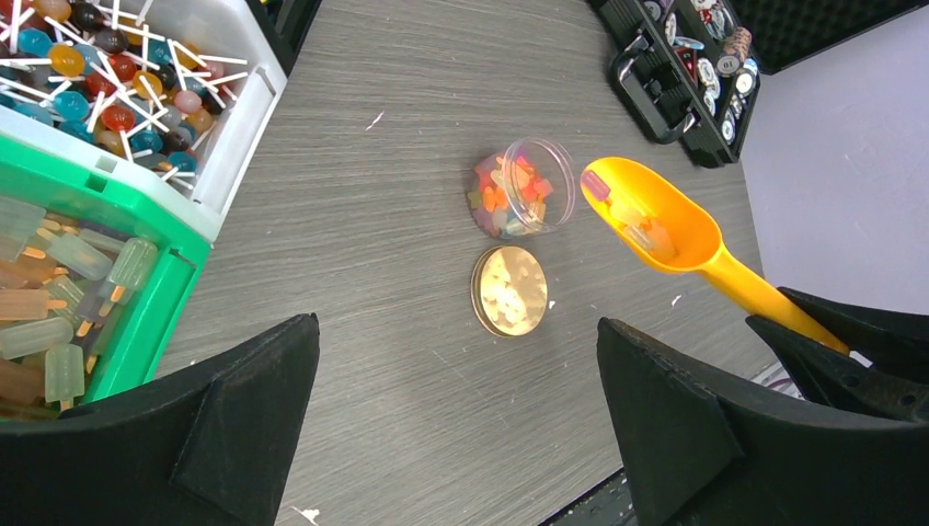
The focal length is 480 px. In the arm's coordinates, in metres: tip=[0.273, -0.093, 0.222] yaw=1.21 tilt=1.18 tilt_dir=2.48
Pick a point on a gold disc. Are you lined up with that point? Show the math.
Gold disc: pixel (507, 278)
Spot straight below the gripper: (277, 345)
Error right in the picture ≈ 0.193 m
Error up in the picture ≈ 0.063 m
Picture right, in the arm's axes = (cos(yaw), sin(yaw)) = (cos(1.21), sin(1.21)) = (0.353, 0.936)
Picture up, in the arm's axes = (-sin(yaw), cos(yaw)) = (-0.936, 0.353)
Move = error right × picture right + error up × picture up = 0.193 × (0.353, 0.936) + 0.063 × (-0.936, 0.353) = (0.009, 0.203) m
New position = tip + move = (0.273, -0.093) + (0.009, 0.203) = (0.282, 0.110) m
Length of the move = √(0.009² + 0.203²) = 0.203 m
Lined up (within 0.02 m)? 0.203 ≥ 0.02, so no
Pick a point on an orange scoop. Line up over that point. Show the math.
Orange scoop: pixel (675, 236)
Spot straight below the gripper: (277, 345)
Error right in the picture ≈ 0.265 m
Error up in the picture ≈ 0.087 m
Picture right, in the arm's axes = (cos(yaw), sin(yaw)) = (cos(1.21), sin(1.21)) = (0.353, 0.936)
Picture up, in the arm's axes = (-sin(yaw), cos(yaw)) = (-0.936, 0.353)
Move = error right × picture right + error up × picture up = 0.265 × (0.353, 0.936) + 0.087 × (-0.936, 0.353) = (0.012, 0.279) m
New position = tip + move = (0.273, -0.093) + (0.012, 0.279) = (0.285, 0.186) m
Length of the move = √(0.012² + 0.279²) = 0.279 m
Lined up to begin with (within 0.02 m)? 0.279 ≥ 0.02, so no
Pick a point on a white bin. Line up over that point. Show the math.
White bin: pixel (214, 24)
Spot straight below the gripper: (277, 345)
Error right in the picture ≈ -0.065 m
Error up in the picture ≈ 0.171 m
Picture right, in the arm's axes = (cos(yaw), sin(yaw)) = (cos(1.21), sin(1.21)) = (0.353, 0.936)
Picture up, in the arm's axes = (-sin(yaw), cos(yaw)) = (-0.936, 0.353)
Move = error right × picture right + error up × picture up = -0.065 × (0.353, 0.936) + 0.171 × (-0.936, 0.353) = (-0.183, 0.000) m
New position = tip + move = (0.273, -0.093) + (-0.183, 0.000) = (0.090, -0.093) m
Length of the move = √((-0.183)² + 0.000²) = 0.183 m
Lined up to begin with (within 0.02 m)? 0.183 ≥ 0.02, so no
